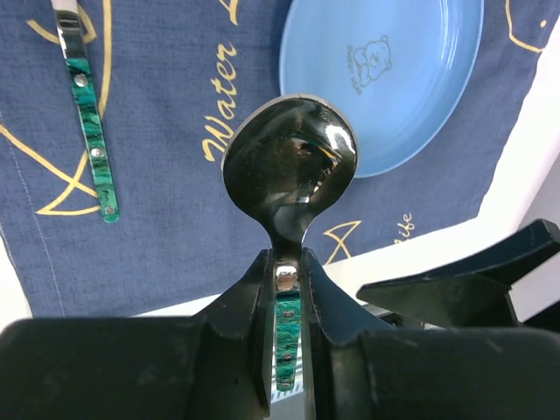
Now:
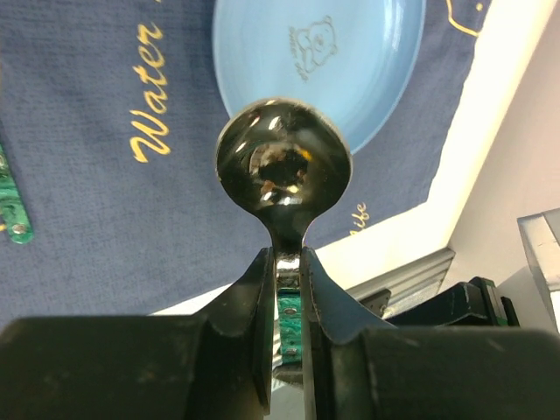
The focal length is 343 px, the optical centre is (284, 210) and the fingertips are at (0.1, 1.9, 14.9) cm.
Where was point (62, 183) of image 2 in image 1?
[145, 174]
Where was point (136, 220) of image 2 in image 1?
[200, 211]
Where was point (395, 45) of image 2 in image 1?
[449, 62]
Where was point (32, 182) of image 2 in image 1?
[123, 172]
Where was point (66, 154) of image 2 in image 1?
[151, 150]
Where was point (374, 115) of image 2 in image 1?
[425, 129]
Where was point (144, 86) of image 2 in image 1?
[218, 95]
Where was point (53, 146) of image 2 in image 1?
[142, 143]
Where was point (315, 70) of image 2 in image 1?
[369, 84]
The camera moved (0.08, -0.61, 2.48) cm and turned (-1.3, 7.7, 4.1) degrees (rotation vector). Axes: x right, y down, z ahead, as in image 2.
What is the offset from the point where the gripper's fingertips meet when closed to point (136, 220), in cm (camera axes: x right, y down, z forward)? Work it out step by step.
Match in image 1: (200, 211)
Lens distortion: small, but the shift is too small to rely on once the turn is undone
Depth by eye ≈ 25.5 cm
Right of the camera = (x − centre x) × depth ÷ focal length = (136 − 284) × 25.5 ÷ 343 = -11.0 cm
Down from the camera = (y − centre y) × depth ÷ focal length = (220 − 210) × 25.5 ÷ 343 = 0.7 cm
Offset = (right, down, depth) − fingertips = (-11.0, 0.7, 25.5) − (0.1, 1.9, 14.9) = (-11.1, -1.2, 10.6) cm
If I closed now, would that point be between the fingertips? no
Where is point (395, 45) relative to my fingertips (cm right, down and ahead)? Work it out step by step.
Match in image 1: (449, 62)
Lens distortion: small
With the camera's turn undone = (449, 62) rotated by (1.3, -7.7, -4.1) degrees = (386, 51)
Shift in x = 386 − 395 = -9 px, too small to triangulate
Depth by eye ≈ 30.3 cm
Right of the camera ≈ 9.9 cm
Down from the camera ≈ -14.8 cm
Offset = (right, down, depth) − fingertips = (9.9, -14.8, 30.3) − (0.1, 1.9, 14.9) = (9.8, -16.7, 15.4) cm
If I closed now, would that point be between the fingertips? no
